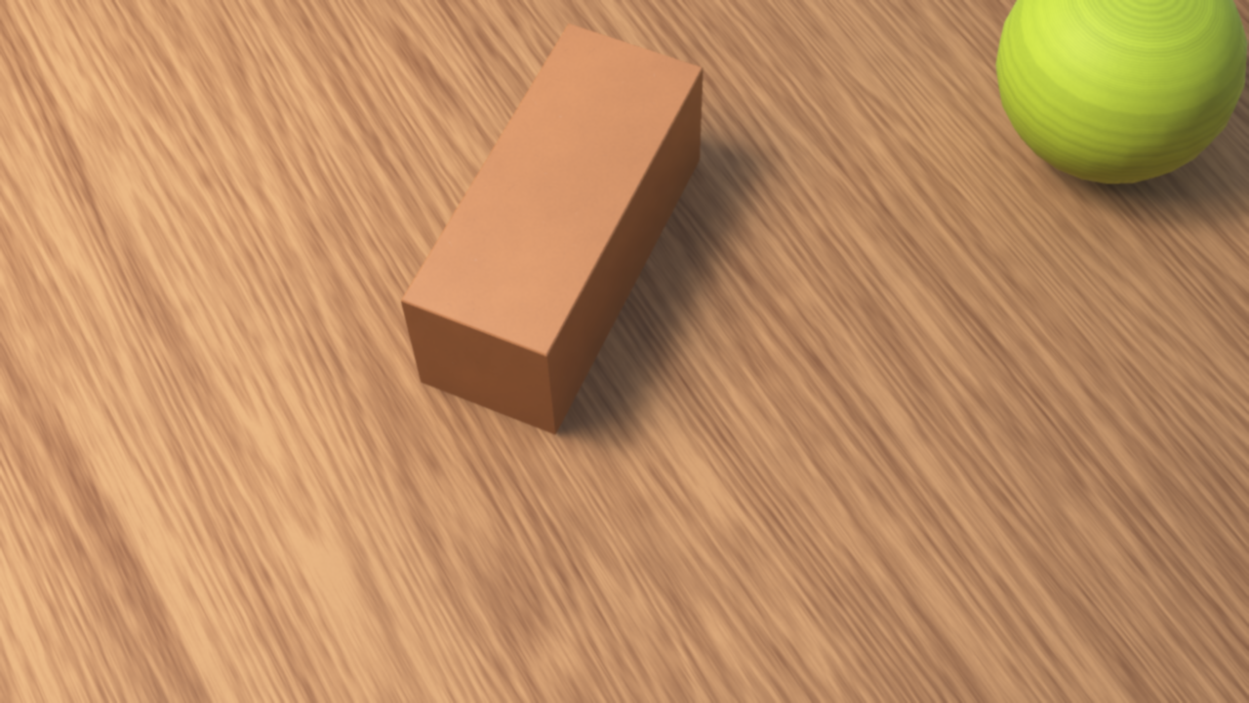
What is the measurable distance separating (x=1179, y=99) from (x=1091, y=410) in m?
0.092

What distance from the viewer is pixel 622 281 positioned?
48.9 centimetres

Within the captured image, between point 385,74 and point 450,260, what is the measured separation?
0.118m

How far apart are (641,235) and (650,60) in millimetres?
52

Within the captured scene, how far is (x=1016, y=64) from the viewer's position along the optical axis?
0.491 m

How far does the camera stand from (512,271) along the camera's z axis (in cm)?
45.4

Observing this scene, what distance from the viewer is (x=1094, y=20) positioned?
47.3 cm

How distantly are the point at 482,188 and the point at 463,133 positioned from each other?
0.240 feet

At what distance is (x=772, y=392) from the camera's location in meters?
0.485

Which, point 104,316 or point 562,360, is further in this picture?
point 104,316

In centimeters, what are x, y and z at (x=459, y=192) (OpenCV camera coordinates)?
(-5.2, -5.0, 52.4)

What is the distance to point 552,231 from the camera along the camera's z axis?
46.0 centimetres

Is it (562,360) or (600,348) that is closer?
(562,360)

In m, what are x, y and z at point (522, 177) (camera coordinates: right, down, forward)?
(-0.029, -0.049, 0.470)

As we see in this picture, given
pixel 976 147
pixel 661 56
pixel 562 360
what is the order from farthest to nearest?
pixel 976 147 > pixel 661 56 > pixel 562 360

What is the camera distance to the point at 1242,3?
559mm

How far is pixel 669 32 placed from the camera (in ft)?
1.825

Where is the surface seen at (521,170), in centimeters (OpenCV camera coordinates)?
(-2.9, -5.1, 47.1)

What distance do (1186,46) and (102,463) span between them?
1.085 feet

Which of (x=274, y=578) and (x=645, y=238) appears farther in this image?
(x=645, y=238)

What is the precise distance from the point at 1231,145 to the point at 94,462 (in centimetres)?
36.3

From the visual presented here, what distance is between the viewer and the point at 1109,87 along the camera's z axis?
471mm

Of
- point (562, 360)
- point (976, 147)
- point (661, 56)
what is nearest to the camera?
point (562, 360)
